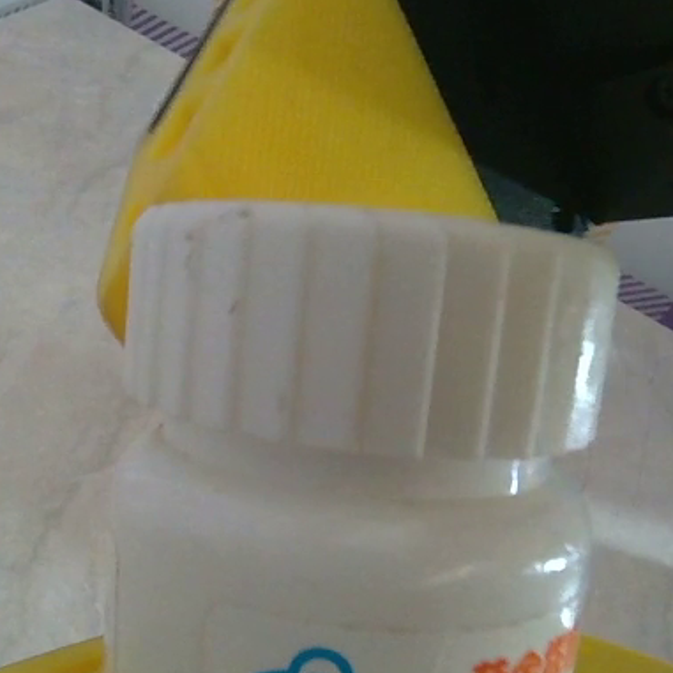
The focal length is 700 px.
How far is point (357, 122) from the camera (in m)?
0.086
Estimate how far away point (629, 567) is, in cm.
42.0
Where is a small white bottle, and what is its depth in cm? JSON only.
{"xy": [354, 536], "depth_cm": 5.0}
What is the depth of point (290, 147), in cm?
8.1
